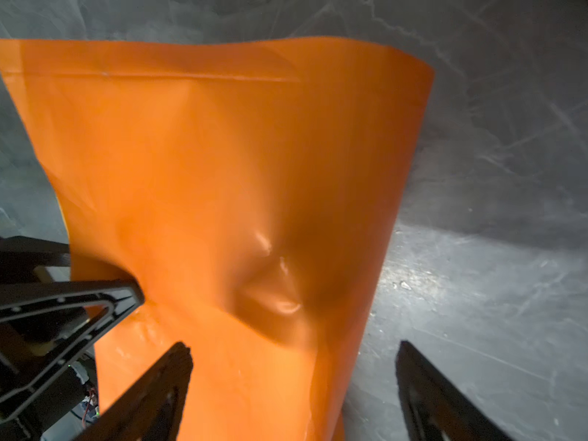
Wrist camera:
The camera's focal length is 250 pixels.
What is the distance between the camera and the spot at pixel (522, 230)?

The spot at pixel (522, 230) sits about 121 mm away.

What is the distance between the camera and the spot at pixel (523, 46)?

The spot at pixel (523, 46) sits about 104 mm away.

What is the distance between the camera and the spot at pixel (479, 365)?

The spot at pixel (479, 365) sits about 147 mm away.

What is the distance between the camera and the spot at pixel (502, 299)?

The spot at pixel (502, 299) sits about 133 mm away.

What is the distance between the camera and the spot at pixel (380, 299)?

The spot at pixel (380, 299) sits about 159 mm away.

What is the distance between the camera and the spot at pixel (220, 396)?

The spot at pixel (220, 396) sits about 138 mm away.

